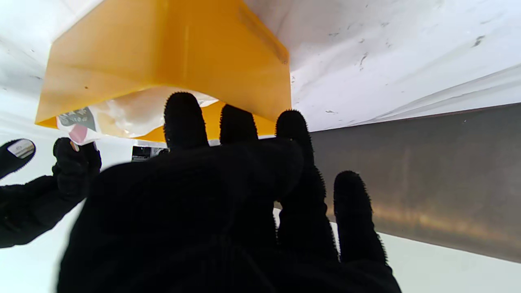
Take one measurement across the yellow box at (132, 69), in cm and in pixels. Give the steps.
True size ≈ 17.7 cm
Endpoints: (47, 69), (288, 69)
Size in the image = 288 − 47 = 241 px
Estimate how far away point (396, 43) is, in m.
0.15
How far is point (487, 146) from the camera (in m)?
0.28
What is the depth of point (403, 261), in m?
0.33
